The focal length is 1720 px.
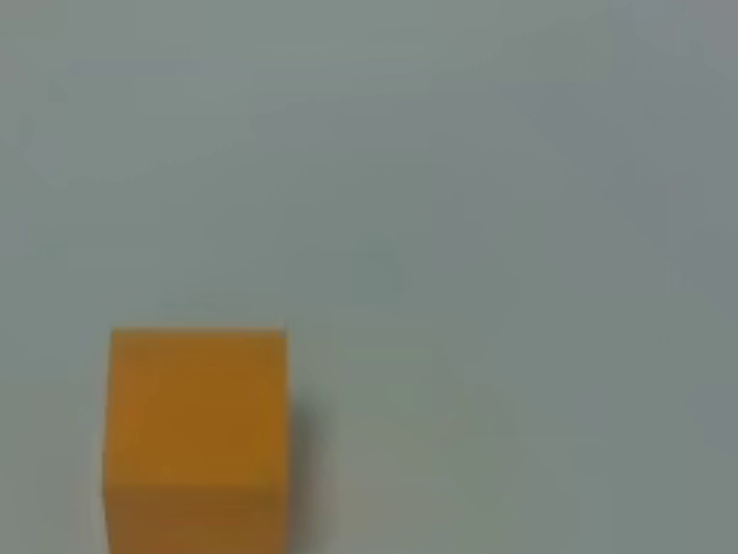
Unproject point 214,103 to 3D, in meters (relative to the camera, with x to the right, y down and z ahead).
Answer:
(-0.043, -0.048, 0.477)

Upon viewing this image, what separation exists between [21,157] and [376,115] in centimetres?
9.7

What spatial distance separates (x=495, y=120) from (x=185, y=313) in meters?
0.11

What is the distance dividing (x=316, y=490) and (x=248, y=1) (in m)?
0.17

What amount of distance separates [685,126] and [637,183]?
0.03 m

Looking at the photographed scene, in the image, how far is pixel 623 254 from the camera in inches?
17.80

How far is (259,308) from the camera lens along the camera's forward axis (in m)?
0.43

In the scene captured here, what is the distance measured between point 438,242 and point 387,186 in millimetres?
23

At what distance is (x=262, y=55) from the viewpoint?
490 mm

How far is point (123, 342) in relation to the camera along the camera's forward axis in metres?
0.39

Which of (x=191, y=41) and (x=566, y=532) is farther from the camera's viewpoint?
(x=191, y=41)

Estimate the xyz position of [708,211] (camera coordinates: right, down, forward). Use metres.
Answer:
(0.089, -0.017, 0.463)

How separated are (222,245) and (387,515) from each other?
0.09m

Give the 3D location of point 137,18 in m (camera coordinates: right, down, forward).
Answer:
(-0.066, -0.074, 0.496)

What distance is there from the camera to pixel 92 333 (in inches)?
16.70

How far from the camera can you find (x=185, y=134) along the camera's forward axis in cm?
46.8

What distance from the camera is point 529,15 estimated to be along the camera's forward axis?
0.51 m

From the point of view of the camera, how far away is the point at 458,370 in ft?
1.39

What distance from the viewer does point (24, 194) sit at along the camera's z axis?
45.1cm
